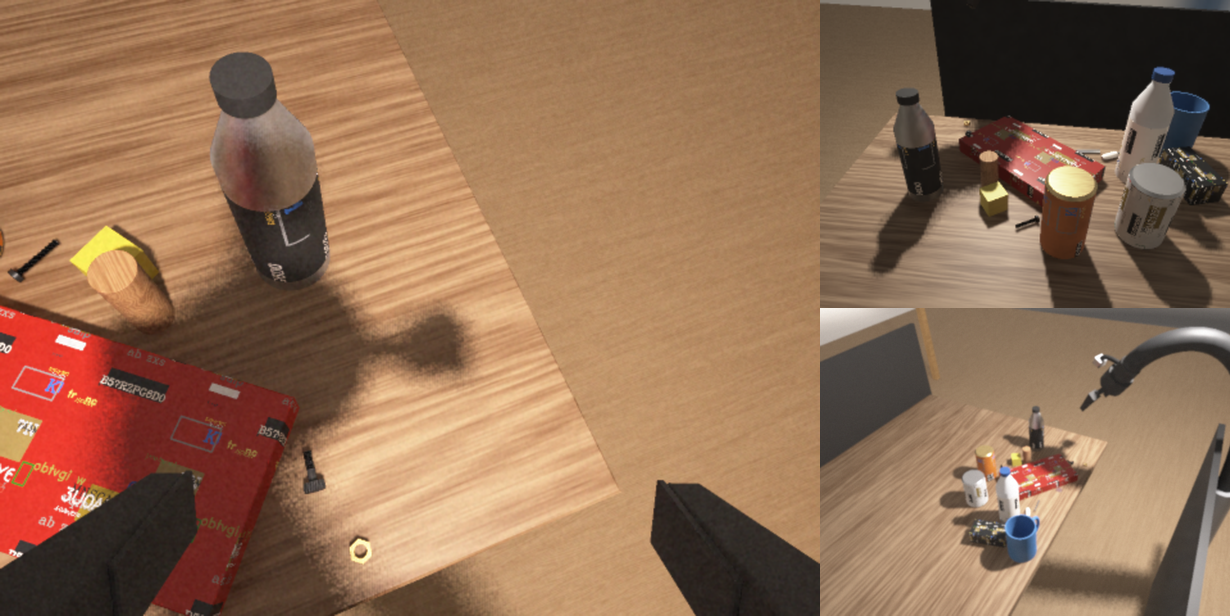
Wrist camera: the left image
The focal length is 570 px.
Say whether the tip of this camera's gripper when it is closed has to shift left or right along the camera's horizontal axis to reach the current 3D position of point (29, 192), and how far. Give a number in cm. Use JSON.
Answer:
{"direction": "left", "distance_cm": 30.5}

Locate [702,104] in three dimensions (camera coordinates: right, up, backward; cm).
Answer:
(84.6, 58.7, -164.5)

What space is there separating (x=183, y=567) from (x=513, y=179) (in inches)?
52.61

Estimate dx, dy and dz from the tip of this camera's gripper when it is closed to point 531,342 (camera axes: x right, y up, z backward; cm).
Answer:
(8.8, 2.0, -29.7)

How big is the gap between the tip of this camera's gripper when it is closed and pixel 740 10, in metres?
2.208

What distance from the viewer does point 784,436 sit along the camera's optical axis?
4.182 ft

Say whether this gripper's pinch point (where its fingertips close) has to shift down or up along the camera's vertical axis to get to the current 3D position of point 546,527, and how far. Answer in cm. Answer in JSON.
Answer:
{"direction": "down", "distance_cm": 40.5}

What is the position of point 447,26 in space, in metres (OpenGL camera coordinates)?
(0.113, 0.844, -1.709)

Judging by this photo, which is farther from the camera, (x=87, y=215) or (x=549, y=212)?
(x=549, y=212)

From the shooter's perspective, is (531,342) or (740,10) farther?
(740,10)

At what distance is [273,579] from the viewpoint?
0.356 metres

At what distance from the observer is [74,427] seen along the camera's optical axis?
355mm

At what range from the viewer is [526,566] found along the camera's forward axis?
1141 mm

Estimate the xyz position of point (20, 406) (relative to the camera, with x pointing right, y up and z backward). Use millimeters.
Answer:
(-244, -62, -358)

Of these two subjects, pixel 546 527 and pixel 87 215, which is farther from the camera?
pixel 546 527

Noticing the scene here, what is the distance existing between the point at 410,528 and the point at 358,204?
0.251 meters

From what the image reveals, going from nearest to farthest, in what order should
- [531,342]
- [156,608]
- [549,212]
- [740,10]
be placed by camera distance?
[156,608], [531,342], [549,212], [740,10]

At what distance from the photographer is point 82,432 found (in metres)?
0.354

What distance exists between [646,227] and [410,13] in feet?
3.101

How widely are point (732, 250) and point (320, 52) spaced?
130.4cm

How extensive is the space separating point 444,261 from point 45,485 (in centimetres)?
30.4

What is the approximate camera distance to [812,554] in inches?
46.46

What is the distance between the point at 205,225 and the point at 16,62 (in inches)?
9.67

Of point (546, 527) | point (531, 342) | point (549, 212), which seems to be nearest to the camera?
point (531, 342)

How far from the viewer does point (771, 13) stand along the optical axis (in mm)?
1810

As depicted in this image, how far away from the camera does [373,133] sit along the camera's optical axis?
0.494 m

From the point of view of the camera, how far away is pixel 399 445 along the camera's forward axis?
392 millimetres
